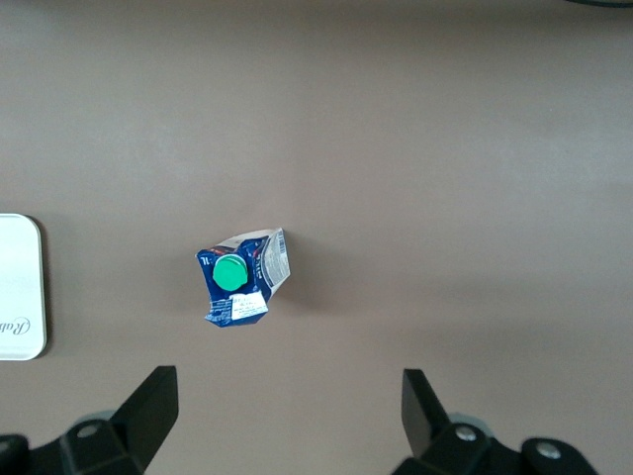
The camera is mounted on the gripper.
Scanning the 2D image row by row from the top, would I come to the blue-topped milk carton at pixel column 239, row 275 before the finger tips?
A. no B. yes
B
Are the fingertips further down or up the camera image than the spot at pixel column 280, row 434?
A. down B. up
B
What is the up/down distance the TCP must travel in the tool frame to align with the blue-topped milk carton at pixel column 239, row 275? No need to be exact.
up: 4mm
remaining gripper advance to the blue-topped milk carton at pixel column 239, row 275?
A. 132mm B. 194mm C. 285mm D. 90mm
B
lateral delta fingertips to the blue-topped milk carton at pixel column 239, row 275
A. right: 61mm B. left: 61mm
B
